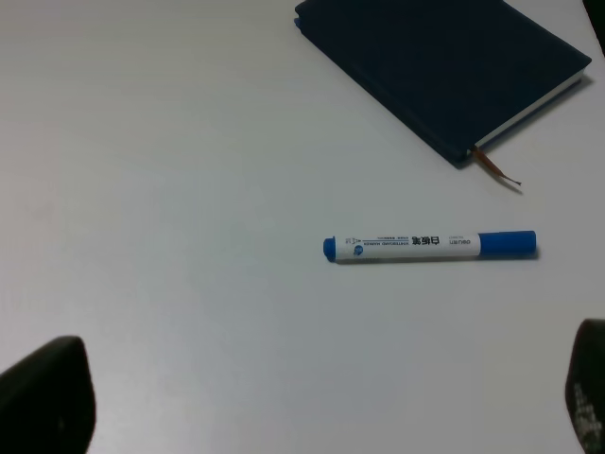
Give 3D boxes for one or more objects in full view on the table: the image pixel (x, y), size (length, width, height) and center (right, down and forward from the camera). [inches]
- blue whiteboard marker: [514, 244], [5.5, 0.5, 0.6], [3.4, 0.6, 15.2] in

